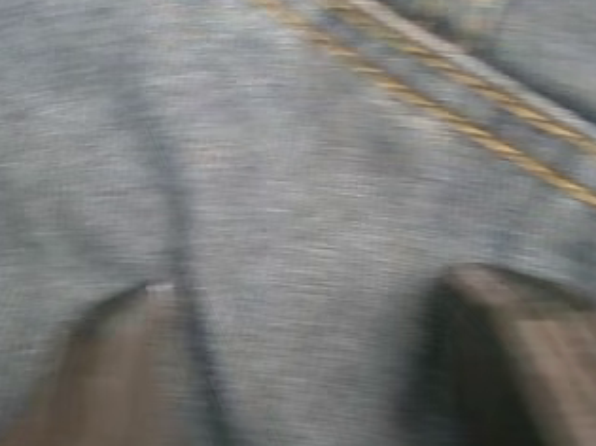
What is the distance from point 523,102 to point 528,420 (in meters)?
0.053

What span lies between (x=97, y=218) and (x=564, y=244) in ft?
0.210

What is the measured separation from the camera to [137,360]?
0.076 m

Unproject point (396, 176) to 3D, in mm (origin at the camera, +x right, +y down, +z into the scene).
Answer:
(14, -7, 104)

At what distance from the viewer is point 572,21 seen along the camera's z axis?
109mm

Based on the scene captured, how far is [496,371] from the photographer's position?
76mm

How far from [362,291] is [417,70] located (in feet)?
0.115

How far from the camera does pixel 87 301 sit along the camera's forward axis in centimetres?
9.9

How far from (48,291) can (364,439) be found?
47 millimetres

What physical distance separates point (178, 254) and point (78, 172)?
2.0 cm

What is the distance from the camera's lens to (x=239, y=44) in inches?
4.41

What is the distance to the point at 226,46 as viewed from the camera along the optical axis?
112 mm

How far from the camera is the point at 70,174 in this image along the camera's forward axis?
4.13 inches

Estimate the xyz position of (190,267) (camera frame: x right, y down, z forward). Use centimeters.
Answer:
(-1.5, 0.6, 9.9)

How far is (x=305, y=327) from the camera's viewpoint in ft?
0.312

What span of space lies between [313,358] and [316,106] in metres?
0.038

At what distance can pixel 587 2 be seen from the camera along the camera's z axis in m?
0.110

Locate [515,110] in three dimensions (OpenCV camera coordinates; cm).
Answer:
(3.1, -1.6, 10.5)
